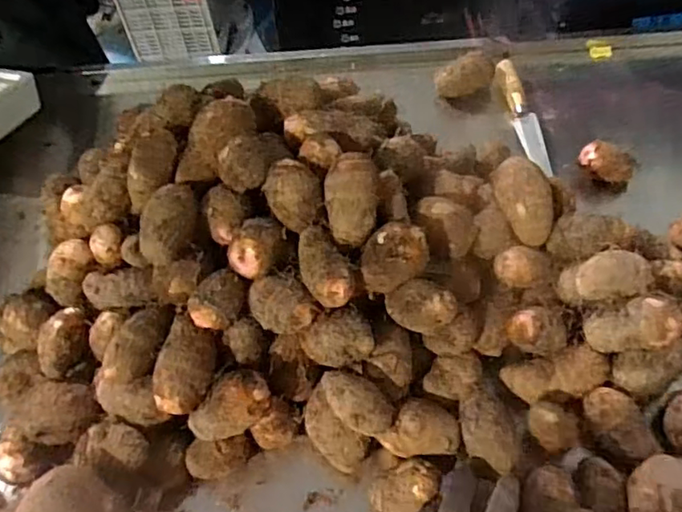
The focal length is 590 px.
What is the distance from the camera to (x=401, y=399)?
0.485 meters

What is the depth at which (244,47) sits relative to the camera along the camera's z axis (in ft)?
7.124

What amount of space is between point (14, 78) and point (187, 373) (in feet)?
1.770

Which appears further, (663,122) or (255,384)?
(663,122)

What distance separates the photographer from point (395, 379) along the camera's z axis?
0.478 meters

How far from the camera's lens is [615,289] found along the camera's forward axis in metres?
0.488

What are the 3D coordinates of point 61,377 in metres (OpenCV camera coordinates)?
(-0.232, 0.101, 0.487)

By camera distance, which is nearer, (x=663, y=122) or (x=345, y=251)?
(x=345, y=251)

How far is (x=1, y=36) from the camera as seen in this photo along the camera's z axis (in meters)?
0.800

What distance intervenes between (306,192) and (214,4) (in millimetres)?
1871

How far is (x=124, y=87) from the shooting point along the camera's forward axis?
0.819 m

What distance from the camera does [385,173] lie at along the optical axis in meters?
0.512

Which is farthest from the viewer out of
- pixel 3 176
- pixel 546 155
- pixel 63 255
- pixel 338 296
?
pixel 3 176

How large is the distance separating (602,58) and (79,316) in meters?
0.732

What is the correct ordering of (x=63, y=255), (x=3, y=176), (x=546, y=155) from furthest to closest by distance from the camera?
(x=3, y=176)
(x=546, y=155)
(x=63, y=255)

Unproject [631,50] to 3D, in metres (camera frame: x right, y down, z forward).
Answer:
(0.460, -0.324, 0.928)

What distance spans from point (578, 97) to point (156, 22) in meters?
1.627

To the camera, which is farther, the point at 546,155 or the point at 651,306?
the point at 546,155

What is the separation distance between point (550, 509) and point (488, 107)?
0.514 metres

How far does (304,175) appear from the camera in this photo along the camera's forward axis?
485 mm

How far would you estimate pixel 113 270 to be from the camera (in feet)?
1.672

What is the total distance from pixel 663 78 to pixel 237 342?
654mm

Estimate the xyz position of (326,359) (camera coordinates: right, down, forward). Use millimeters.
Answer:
(-12, 83, 471)
